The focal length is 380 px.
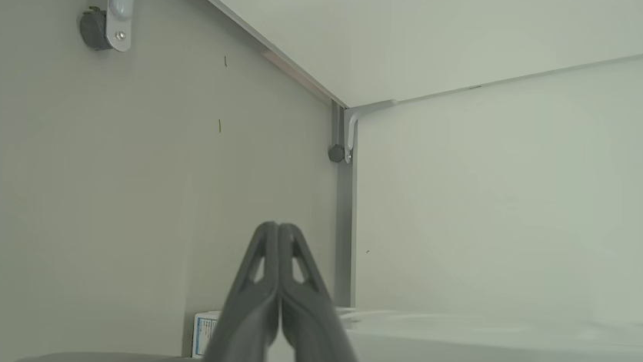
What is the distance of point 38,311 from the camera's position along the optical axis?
13.50 inches

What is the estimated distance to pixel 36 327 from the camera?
0.341 m

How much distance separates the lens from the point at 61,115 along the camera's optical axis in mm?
376

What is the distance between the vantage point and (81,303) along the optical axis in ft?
1.265

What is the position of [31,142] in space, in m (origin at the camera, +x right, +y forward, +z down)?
(-0.293, 0.346, -0.039)

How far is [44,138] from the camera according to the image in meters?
0.359

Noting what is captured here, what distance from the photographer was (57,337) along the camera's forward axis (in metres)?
0.358

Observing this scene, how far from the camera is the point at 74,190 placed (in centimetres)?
38.7

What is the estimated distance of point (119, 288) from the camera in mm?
429

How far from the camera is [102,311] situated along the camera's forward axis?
407 mm
